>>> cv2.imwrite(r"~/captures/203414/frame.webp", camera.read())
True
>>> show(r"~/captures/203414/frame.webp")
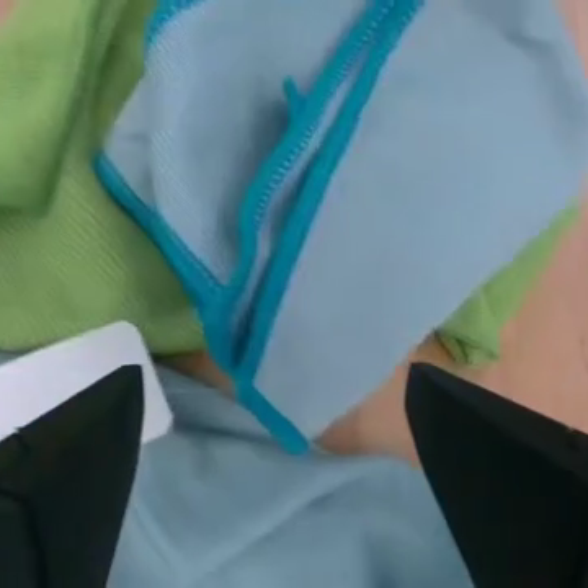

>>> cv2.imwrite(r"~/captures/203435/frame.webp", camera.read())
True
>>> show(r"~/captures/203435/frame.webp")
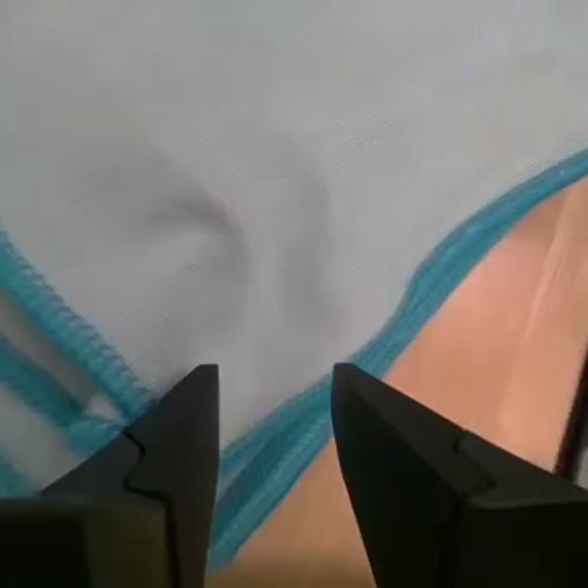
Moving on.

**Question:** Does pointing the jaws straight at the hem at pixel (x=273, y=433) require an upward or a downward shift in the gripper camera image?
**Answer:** down

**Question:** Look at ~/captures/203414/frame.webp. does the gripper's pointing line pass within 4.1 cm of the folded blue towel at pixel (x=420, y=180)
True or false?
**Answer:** false

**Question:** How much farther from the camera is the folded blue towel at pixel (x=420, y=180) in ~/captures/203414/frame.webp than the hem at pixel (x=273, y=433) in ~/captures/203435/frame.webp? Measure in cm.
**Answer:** 3.7 cm

